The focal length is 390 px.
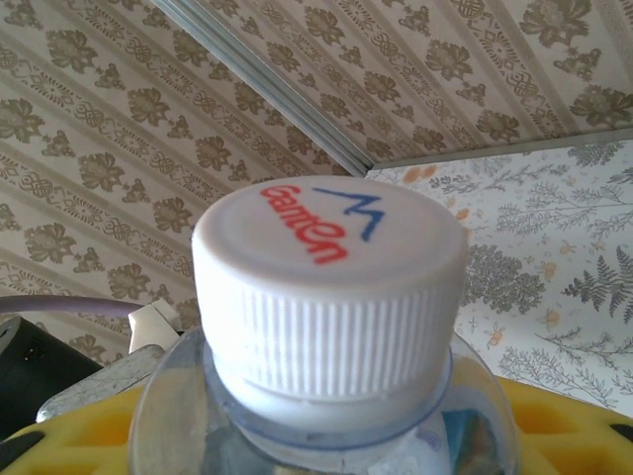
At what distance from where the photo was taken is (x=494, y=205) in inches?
21.13

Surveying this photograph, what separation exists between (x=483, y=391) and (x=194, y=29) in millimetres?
788

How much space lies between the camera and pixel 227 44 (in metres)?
0.717

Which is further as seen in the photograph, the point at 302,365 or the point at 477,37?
the point at 477,37

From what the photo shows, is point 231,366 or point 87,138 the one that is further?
point 87,138

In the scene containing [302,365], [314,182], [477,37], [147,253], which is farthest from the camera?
[147,253]

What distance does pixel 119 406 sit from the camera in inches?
2.84

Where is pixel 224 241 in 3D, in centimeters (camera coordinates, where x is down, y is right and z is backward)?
(0.1, -1.6, -6.4)

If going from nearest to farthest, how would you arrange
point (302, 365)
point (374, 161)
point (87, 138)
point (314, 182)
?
point (302, 365) → point (314, 182) → point (87, 138) → point (374, 161)

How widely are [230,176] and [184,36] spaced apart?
0.871ft

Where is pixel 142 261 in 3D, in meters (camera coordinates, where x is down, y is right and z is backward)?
(0.044, -0.318, -0.694)

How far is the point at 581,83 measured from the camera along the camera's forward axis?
451mm

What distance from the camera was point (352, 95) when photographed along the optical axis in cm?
70.3

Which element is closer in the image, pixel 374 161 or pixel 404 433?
pixel 404 433

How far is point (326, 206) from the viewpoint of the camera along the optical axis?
76 millimetres

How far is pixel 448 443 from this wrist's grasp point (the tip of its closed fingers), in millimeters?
33

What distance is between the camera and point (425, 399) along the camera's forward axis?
0.069 m

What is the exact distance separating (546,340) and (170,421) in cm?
42.3

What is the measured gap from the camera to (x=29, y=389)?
0.177 meters

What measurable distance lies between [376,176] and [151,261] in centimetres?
47.4

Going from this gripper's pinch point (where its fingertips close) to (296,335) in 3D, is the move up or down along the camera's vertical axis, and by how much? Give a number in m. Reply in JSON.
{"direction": "up", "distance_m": 0.021}

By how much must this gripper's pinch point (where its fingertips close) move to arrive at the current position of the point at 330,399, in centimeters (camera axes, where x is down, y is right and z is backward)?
(-1.0, 0.1, 3.3)

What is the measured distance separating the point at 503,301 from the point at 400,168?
0.383 meters

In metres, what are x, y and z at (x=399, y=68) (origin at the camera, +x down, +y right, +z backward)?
(-0.255, 0.121, -0.583)

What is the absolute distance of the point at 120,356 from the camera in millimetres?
685

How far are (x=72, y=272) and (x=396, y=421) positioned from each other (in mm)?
715

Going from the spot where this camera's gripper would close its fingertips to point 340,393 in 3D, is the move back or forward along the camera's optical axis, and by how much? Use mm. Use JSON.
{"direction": "back", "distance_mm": 34}
